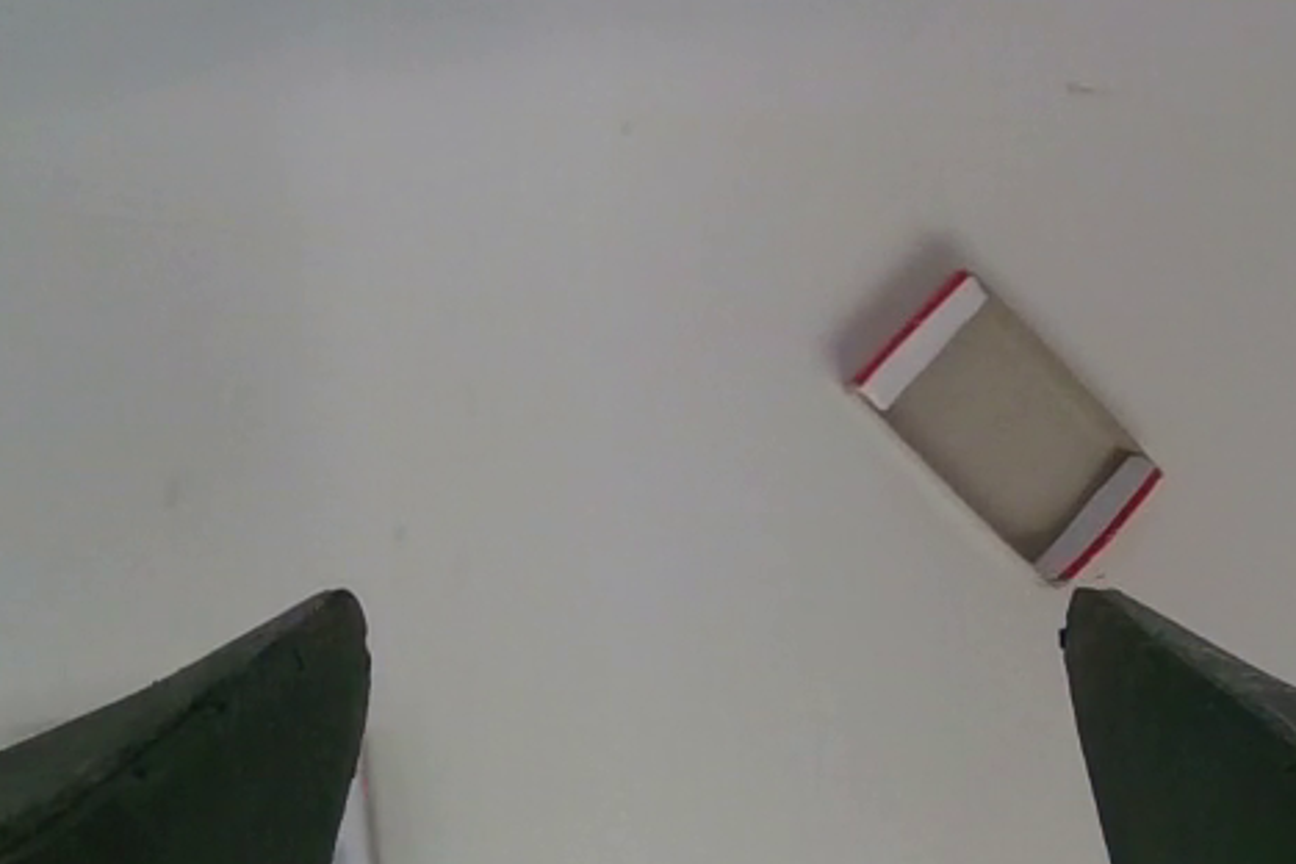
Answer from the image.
Operator: Ignore everything else; how wide is the small cardboard box located at (x=987, y=405)?
Robot: About 39 millimetres
Operator: Give me a length estimate for the small cardboard box located at (x=987, y=405).
Robot: About 70 millimetres
Operator: Compute the depth of the small cardboard box located at (x=987, y=405) in camera coordinates.
Robot: About 272 millimetres
